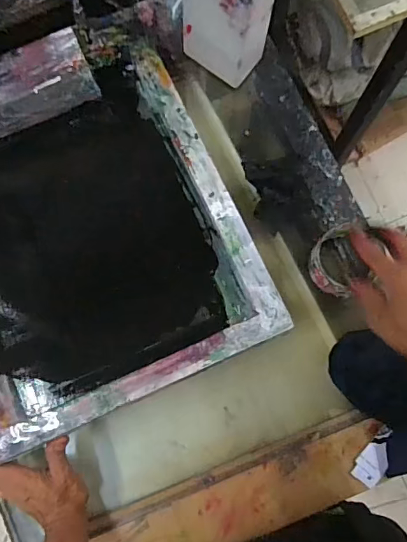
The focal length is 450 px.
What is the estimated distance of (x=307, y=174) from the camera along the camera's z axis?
0.619m

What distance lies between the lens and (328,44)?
3.975 feet

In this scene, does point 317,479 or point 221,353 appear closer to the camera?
point 221,353

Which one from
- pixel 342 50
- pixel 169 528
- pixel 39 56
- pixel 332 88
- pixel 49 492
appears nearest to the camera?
pixel 49 492

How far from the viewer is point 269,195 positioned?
0.608 meters

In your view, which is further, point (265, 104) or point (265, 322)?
point (265, 104)

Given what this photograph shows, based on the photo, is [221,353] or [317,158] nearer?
[221,353]

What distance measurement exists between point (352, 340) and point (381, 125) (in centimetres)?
110.8

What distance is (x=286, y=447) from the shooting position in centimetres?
53.3

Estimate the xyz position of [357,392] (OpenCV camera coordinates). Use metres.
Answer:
(0.188, 0.152, 0.540)

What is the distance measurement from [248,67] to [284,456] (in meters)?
0.495

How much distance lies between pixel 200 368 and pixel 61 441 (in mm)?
170

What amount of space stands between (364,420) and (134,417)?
29.1 centimetres

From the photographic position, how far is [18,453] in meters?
0.439

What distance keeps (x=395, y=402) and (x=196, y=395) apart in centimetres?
24.7

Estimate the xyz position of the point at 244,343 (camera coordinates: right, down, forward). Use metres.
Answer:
(0.043, 0.081, 0.472)

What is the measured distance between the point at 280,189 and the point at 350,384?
0.869 ft

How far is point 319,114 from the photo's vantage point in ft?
4.489

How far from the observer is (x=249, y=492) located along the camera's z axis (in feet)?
1.691

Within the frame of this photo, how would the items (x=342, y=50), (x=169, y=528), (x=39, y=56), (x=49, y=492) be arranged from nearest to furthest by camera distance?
(x=49, y=492), (x=169, y=528), (x=39, y=56), (x=342, y=50)

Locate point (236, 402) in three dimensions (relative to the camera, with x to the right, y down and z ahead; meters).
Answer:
(0.044, 0.179, 0.578)

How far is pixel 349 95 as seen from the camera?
1385 mm

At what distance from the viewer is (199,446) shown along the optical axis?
0.577 metres
